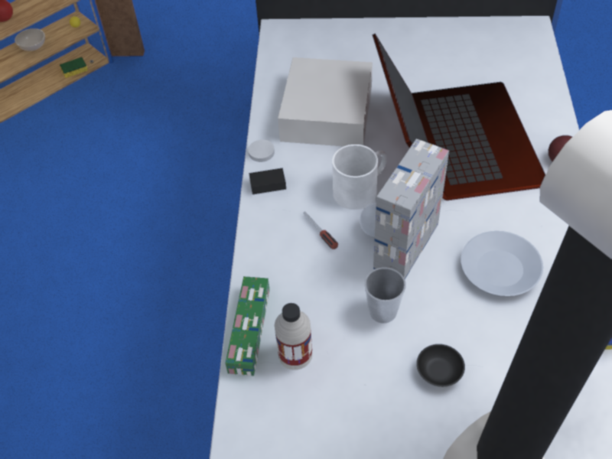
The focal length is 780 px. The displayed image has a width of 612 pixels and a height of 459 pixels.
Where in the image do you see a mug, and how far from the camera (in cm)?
(356, 187), 153.5 cm

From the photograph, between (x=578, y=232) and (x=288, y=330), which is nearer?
(x=578, y=232)

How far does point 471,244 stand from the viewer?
1497mm

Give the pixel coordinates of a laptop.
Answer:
[468, 134]

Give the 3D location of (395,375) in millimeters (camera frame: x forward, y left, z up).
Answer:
(1350, -156, -253)

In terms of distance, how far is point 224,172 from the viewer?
8.443 feet

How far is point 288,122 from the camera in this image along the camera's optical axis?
167.1 centimetres

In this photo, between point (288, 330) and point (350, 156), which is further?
point (350, 156)

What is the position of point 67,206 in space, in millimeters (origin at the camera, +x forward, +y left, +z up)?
(2506, 769, 73)

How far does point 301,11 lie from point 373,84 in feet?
1.03

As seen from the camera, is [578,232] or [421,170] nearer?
[578,232]

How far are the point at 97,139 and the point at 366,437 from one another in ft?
5.79

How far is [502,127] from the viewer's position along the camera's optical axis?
67.10 inches

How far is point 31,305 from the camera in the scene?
7.449ft

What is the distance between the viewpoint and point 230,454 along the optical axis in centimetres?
127.3

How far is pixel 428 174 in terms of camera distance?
1.35 metres

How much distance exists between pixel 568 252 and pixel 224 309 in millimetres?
1621

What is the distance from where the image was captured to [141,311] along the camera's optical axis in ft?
7.35

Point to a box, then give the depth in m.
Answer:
[326,102], 1.690 m

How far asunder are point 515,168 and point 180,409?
1.06 m
